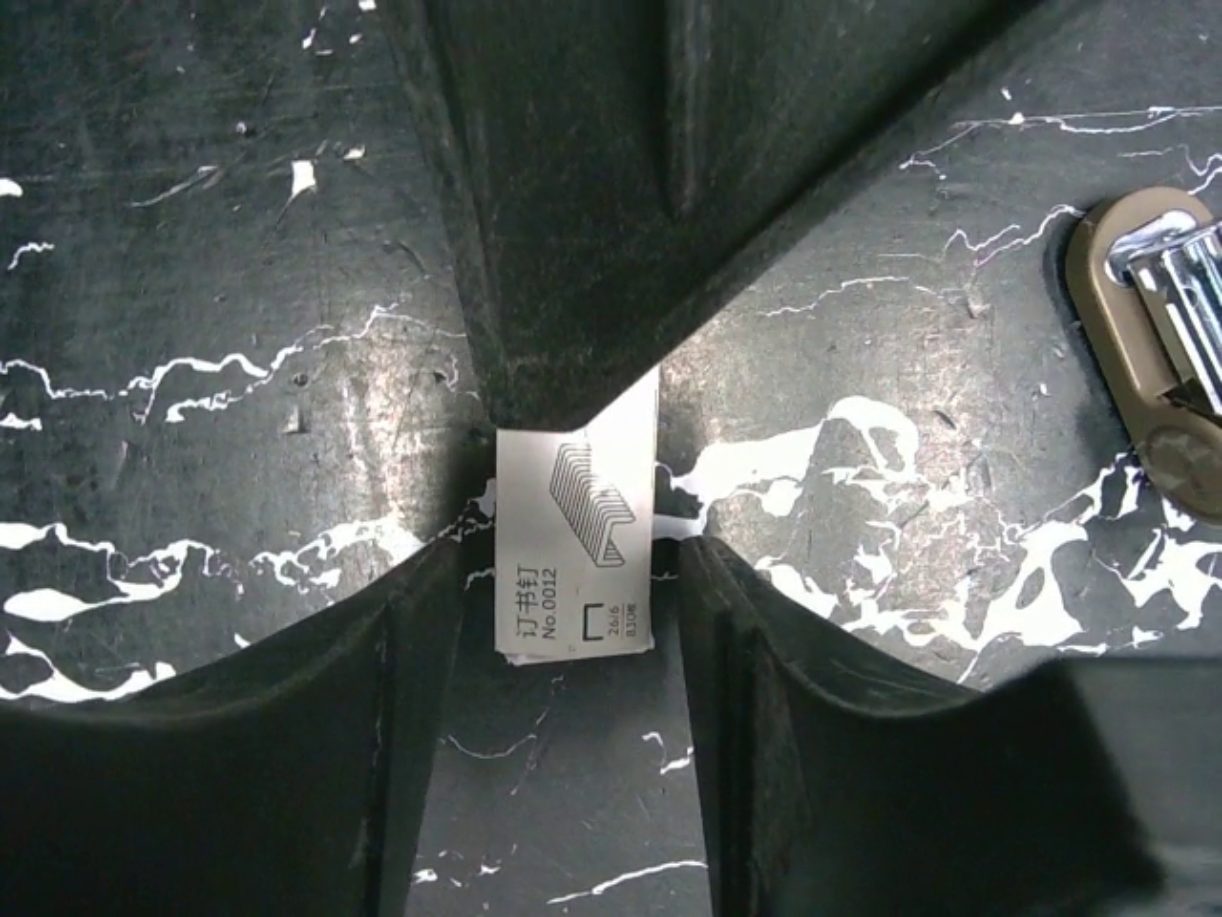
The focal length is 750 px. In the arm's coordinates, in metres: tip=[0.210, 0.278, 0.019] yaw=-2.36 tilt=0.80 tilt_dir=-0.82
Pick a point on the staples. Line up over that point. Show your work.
Staples: at (577, 526)
Going straight down, the gripper lands at: (571, 550)
Offset right in the image ≈ 0.001 m
Offset up in the image ≈ 0.006 m
Image right, in the arm's axes = (cos(yaw), sin(yaw)) = (cos(-2.36), sin(-2.36)) = (-0.710, -0.704)
Image up, in the arm's axes = (-sin(yaw), cos(yaw)) = (0.704, -0.710)
Move = offset right × image right + offset up × image up = 0.001 × (-0.710, -0.704) + 0.006 × (0.704, -0.710) = (0.004, -0.005) m
New position = tip + move = (0.210, 0.278) + (0.004, -0.005) = (0.214, 0.273) m
Length of the move = √(0.004² + (-0.005)²) = 0.006 m
Already lined up (within 0.02 m)? 0.006 < 0.02, so yes
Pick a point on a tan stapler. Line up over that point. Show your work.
Tan stapler: at (1165, 344)
Going straight down, the gripper lands at: (571, 550)
Offset right in the image ≈ 0.114 m
Offset up in the image ≈ 0.041 m
Image right, in the arm's axes = (cos(yaw), sin(yaw)) = (cos(-2.36), sin(-2.36)) = (-0.710, -0.704)
Image up, in the arm's axes = (-sin(yaw), cos(yaw)) = (0.704, -0.710)
Move = offset right × image right + offset up × image up = 0.114 × (-0.710, -0.704) + 0.041 × (0.704, -0.710) = (-0.052, -0.109) m
New position = tip + move = (0.210, 0.278) + (-0.052, -0.109) = (0.158, 0.169) m
Length of the move = √((-0.052)² + (-0.109)²) = 0.121 m
Already lined up (within 0.02 m)? 0.121 ≥ 0.02, so no
